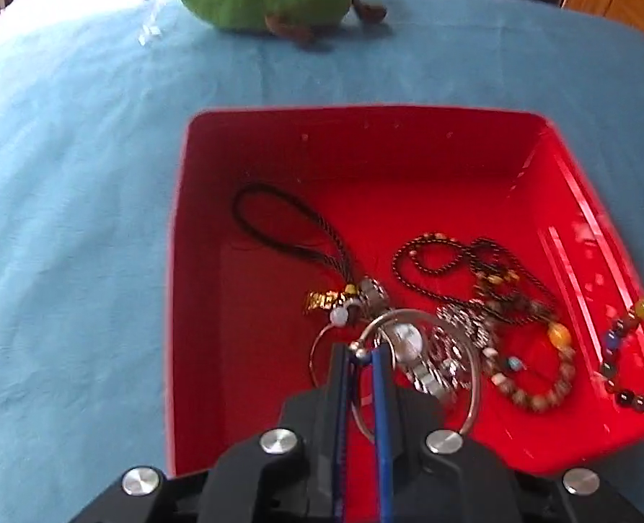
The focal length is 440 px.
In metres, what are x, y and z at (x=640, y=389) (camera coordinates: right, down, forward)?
(0.182, 0.076, 0.200)

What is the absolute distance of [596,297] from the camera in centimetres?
24.7

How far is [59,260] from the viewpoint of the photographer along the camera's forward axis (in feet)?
0.881

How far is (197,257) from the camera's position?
0.821ft

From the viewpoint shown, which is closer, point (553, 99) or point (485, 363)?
point (485, 363)

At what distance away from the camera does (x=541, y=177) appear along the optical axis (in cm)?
29.9

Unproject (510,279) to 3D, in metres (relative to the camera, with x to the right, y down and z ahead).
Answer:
(0.125, 0.013, 0.277)

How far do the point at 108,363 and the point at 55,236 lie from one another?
0.109 meters

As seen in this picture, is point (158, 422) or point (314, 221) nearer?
point (158, 422)

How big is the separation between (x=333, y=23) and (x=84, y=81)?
0.871 feet

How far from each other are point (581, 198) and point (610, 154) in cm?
17.6

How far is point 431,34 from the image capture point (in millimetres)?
447

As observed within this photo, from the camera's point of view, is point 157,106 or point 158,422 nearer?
point 158,422

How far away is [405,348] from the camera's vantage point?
247mm

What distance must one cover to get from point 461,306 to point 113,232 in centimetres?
23.8

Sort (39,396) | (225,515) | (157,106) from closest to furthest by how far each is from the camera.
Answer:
(225,515) → (39,396) → (157,106)

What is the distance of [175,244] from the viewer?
208 mm

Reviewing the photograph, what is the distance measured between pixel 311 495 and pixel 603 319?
0.807 ft

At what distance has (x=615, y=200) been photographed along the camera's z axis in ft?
1.093

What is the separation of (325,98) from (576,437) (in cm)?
32.8

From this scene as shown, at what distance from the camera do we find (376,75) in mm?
392

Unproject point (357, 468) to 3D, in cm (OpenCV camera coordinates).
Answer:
(1.7, 11.0, 21.7)

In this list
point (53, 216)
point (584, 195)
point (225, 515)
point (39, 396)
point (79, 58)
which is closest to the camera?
point (225, 515)
